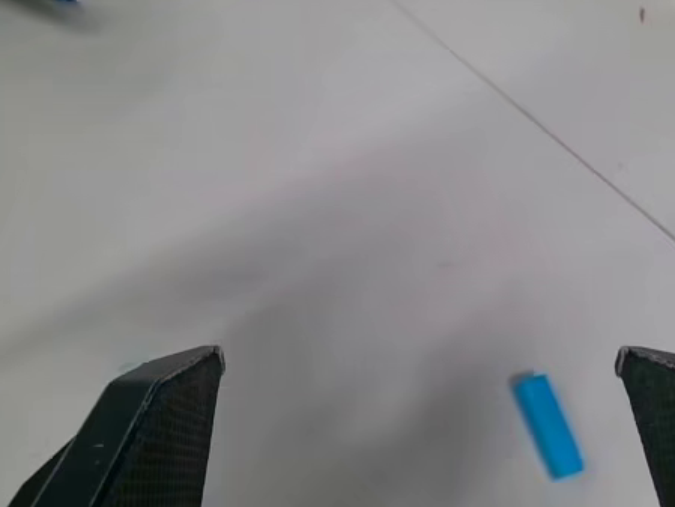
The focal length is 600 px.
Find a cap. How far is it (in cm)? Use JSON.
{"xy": [546, 423], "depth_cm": 18.3}
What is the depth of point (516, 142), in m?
0.26
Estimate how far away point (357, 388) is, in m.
0.18
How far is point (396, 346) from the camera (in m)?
0.19
